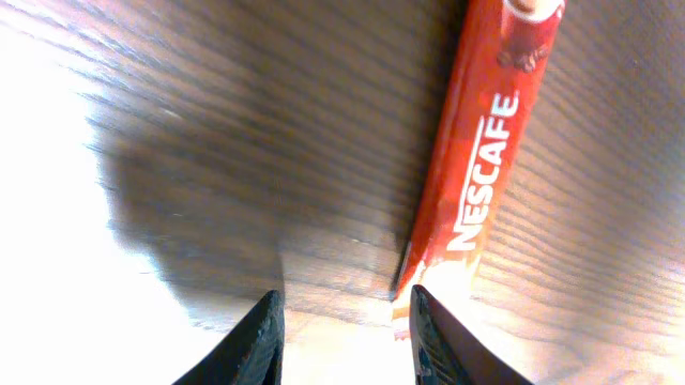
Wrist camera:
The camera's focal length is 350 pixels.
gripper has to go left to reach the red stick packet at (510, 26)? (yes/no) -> no
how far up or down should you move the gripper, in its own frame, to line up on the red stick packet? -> 7.3 cm up
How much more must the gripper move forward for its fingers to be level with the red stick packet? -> approximately 2.1 cm
